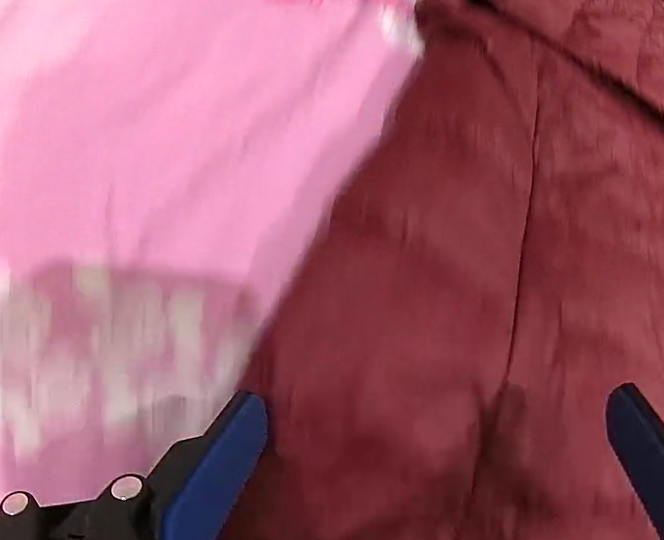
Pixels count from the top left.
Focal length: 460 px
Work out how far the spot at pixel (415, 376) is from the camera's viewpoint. 11.8 cm
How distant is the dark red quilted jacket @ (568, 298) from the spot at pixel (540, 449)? 5.9 cm
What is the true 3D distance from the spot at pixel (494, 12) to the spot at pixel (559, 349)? 20.7 cm
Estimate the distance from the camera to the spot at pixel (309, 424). 11.1 cm
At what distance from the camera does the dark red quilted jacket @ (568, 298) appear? 15.0 cm
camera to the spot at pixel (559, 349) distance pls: 13.8 cm
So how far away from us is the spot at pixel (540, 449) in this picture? 11.9 cm
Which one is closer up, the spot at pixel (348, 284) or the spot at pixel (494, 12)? the spot at pixel (348, 284)
